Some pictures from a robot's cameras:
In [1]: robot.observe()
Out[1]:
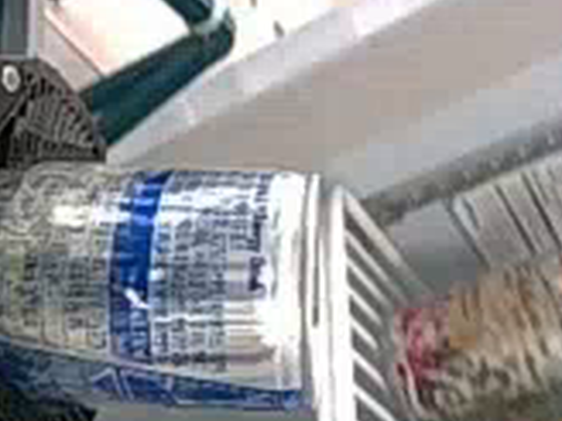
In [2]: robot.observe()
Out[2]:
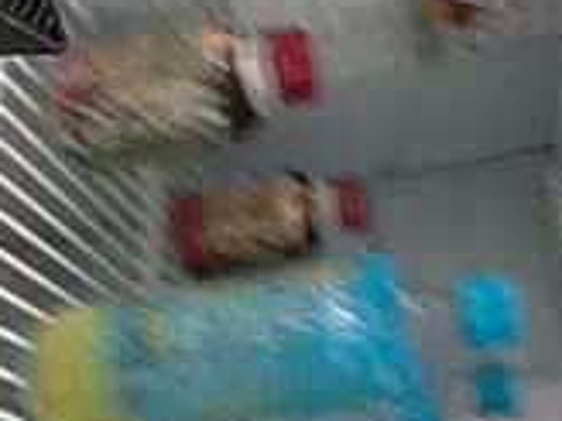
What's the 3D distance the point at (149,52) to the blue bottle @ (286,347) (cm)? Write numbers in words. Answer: Sixteen centimetres.
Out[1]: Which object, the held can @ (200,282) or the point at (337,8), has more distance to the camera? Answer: The point at (337,8).
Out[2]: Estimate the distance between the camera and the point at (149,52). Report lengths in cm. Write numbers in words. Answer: Thirty-seven centimetres.
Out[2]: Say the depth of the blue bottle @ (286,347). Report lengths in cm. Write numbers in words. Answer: Twenty-nine centimetres.
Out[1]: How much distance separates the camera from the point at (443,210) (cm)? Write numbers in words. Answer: Thirty-eight centimetres.
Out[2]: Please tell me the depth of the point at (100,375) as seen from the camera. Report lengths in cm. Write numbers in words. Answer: Thirty-one centimetres.
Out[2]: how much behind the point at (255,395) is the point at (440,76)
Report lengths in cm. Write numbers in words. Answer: Twenty-three centimetres.
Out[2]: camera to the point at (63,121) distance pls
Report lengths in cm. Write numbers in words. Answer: Thirty-eight centimetres.
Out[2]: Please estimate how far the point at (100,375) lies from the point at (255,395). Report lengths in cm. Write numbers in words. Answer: Seven centimetres.
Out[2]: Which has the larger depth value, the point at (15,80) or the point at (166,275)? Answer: The point at (166,275).
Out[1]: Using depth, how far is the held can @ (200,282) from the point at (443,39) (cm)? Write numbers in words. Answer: Twenty centimetres.
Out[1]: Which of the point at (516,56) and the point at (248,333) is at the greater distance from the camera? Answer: The point at (516,56).
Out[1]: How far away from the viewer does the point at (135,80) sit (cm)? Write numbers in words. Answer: Thirty centimetres.
